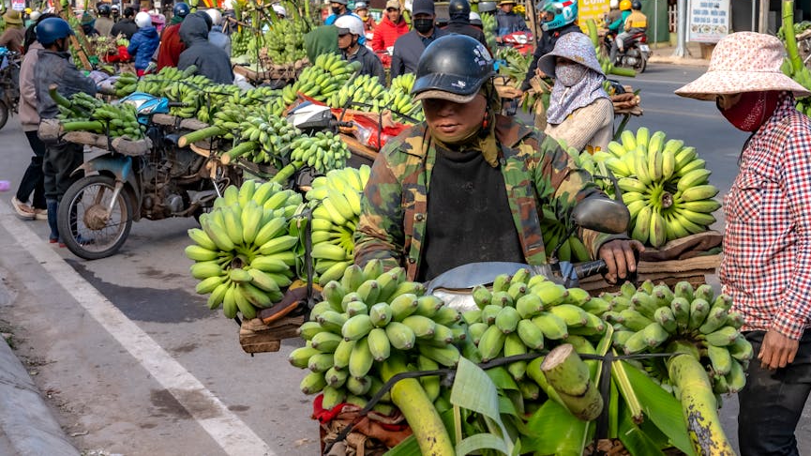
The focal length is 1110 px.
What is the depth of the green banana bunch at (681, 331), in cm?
269.7
